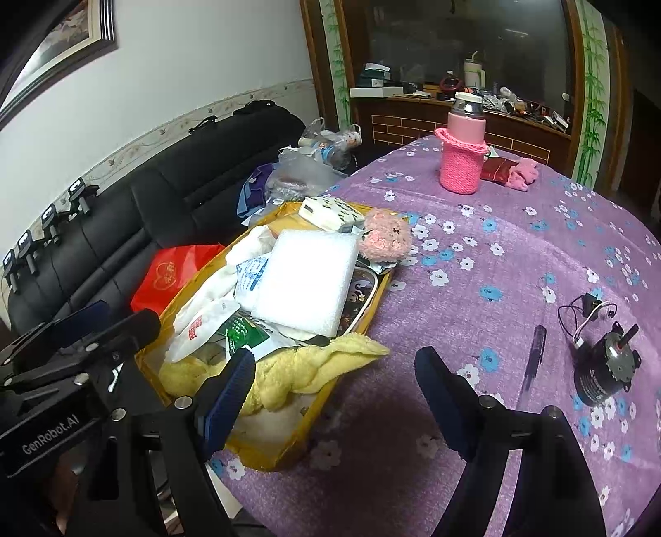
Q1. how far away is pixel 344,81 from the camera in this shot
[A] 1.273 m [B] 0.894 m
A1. [A]

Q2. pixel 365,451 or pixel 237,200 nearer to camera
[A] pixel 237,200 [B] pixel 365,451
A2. [B]

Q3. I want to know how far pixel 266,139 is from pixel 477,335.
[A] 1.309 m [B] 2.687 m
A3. [A]

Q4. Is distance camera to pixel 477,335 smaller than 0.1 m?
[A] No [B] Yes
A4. [A]

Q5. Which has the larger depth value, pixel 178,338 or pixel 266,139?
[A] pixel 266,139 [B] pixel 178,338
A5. [A]

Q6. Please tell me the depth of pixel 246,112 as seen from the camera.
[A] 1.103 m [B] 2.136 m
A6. [A]

